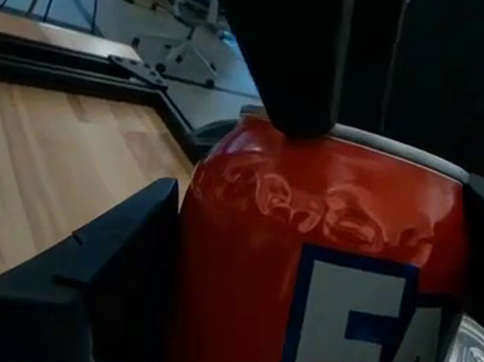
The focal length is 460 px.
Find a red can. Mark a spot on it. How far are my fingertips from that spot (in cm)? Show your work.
Where the fingertips would meet: pixel (308, 197), depth ≈ 10.9 cm
Red can: pixel (326, 248), depth ≈ 7.6 cm
Ahead = object depth - fingertip depth = 7.6 - 10.9 = -3.3 cm
Right of the fingertips ≈ 0.0 cm
Down from the fingertips ≈ 0.3 cm
Total distance = sqrt(ahead^2 + right^2 + down^2) = sqrt((-3.3)^2 + 0.0^2 + 0.3^2) = 3.3 cm
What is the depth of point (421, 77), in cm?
139.2
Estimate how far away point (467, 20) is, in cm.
129.9
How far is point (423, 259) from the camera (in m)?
0.08
